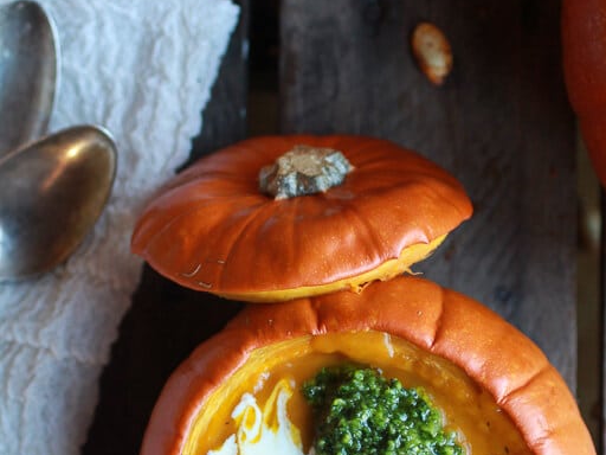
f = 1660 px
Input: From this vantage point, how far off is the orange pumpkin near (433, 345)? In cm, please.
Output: 52.6 cm
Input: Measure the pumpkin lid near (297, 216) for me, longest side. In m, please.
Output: 0.108 m
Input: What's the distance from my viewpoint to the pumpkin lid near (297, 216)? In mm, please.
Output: 525 mm
